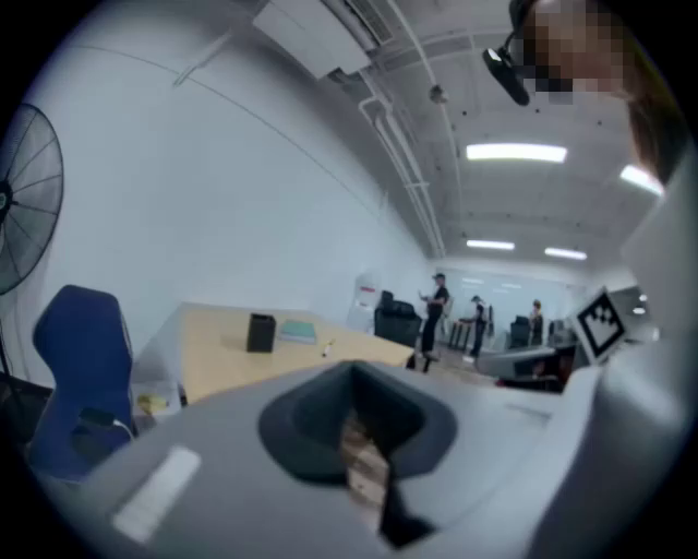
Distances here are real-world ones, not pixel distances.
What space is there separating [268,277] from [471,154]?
253.6cm

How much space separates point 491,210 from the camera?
3285 mm

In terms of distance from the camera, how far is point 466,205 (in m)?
3.560

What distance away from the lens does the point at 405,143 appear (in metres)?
1.487

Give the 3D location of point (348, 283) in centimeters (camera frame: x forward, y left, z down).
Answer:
(193.7, 1.8, 4.0)

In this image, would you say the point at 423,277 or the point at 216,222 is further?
the point at 423,277

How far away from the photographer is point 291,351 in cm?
58.0

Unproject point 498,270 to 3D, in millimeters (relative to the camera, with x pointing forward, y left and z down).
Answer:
(4147, -4707, -309)

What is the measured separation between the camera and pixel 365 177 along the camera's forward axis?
196.6cm

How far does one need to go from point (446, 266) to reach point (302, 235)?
5219mm

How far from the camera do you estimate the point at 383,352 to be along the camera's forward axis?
2.546 ft

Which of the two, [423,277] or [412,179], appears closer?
[412,179]

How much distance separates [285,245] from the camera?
48.39 inches

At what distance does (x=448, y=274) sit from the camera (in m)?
4.984

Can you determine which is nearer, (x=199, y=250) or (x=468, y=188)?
(x=199, y=250)

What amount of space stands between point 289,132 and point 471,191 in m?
3.928

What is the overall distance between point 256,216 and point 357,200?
4.083 feet
